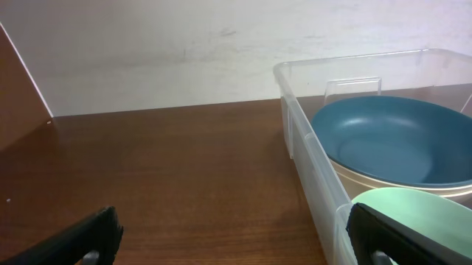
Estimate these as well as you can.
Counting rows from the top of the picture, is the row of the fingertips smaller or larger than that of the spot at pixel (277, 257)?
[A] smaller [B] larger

[A]

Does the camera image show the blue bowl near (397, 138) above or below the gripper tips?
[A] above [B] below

[A]

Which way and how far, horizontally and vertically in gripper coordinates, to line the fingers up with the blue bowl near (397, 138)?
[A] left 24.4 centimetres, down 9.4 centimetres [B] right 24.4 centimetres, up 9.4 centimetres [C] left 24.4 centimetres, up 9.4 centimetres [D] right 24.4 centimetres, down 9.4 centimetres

[D]

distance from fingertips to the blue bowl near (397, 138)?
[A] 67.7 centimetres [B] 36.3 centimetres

[B]

